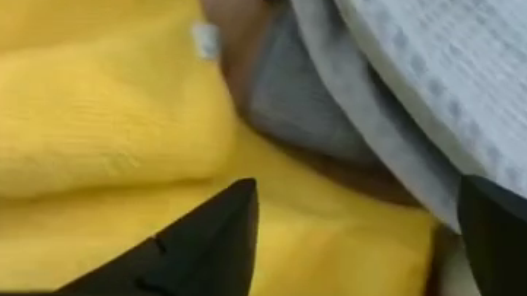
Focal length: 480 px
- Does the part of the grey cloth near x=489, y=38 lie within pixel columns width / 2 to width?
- Yes
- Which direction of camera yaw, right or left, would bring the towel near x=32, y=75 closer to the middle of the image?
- Left
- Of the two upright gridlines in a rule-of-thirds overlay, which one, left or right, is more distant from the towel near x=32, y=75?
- Right
